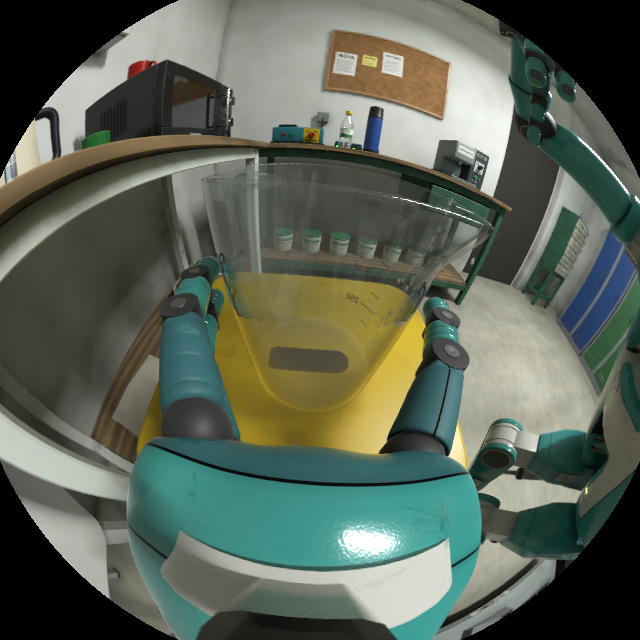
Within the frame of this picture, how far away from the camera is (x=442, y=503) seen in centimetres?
2.3

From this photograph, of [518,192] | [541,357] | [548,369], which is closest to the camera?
[548,369]

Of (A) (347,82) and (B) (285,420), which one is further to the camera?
(A) (347,82)

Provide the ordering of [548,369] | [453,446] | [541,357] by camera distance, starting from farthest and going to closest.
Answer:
[541,357] → [548,369] → [453,446]

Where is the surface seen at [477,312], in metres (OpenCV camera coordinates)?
(1.288, -0.061, 1.391)

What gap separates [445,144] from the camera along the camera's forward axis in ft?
2.690

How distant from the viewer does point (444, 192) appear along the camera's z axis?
2.778ft

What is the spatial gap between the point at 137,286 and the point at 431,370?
115.7cm

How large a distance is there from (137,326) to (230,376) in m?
1.023

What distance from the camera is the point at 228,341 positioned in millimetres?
185

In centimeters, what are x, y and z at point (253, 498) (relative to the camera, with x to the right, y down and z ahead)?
(-1.0, 2.6, 2.2)

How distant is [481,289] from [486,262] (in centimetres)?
41.1

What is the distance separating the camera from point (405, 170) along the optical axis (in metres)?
0.811

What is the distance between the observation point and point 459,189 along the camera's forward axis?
83.1cm

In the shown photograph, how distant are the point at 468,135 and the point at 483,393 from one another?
74.47 inches

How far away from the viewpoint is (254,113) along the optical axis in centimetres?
92.9

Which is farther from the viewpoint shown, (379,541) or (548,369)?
(548,369)

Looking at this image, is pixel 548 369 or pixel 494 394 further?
pixel 548 369

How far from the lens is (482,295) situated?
1.609 m

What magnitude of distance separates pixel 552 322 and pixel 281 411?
11.068 ft

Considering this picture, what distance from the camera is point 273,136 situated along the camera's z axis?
75.9 centimetres

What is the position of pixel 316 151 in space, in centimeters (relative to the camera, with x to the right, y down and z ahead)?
(-1.6, -79.5, 77.3)

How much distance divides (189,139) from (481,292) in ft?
7.604
